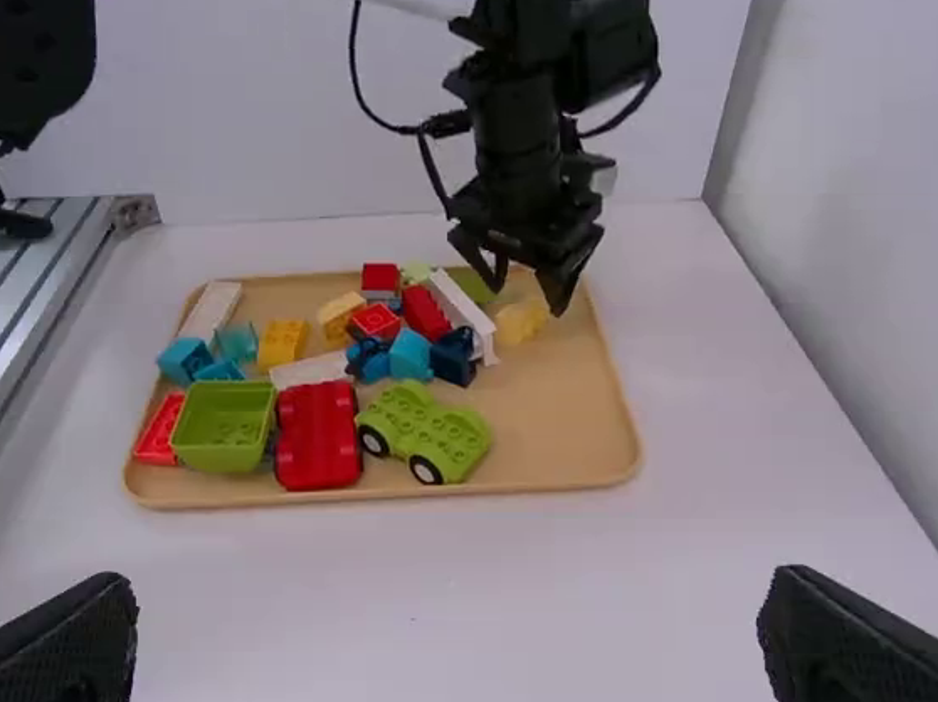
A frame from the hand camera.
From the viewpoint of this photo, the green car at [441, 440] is 47.6 centimetres away.
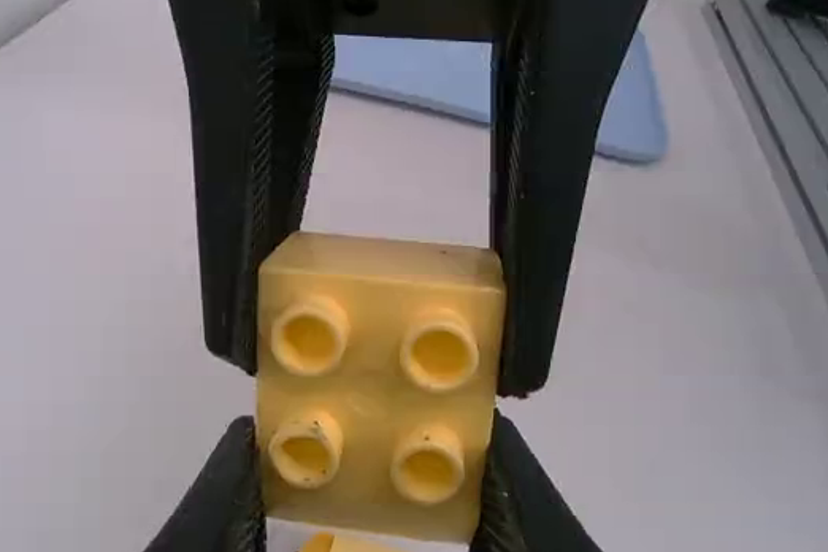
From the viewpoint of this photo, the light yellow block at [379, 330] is 7.5 centimetres away.
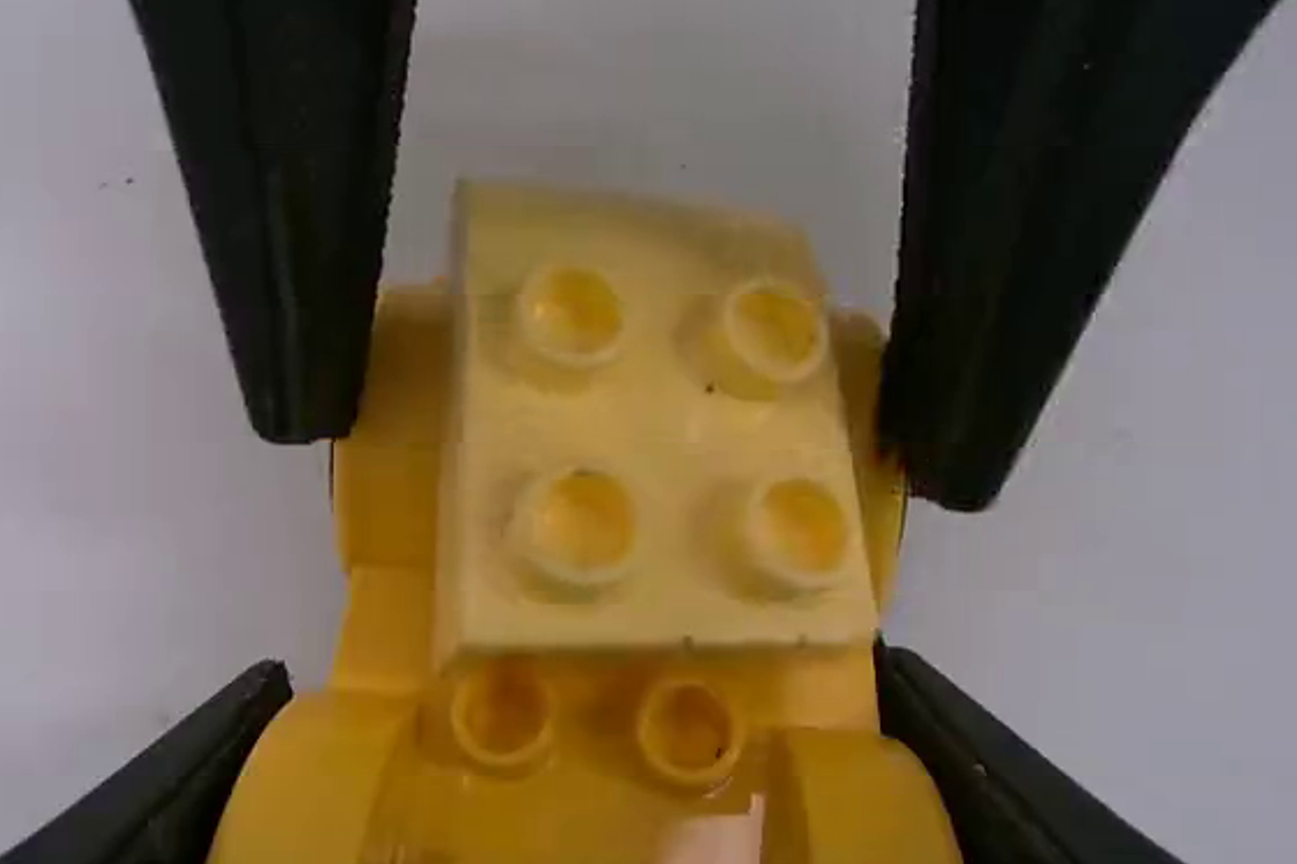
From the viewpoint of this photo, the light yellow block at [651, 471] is 7.3 centimetres away.
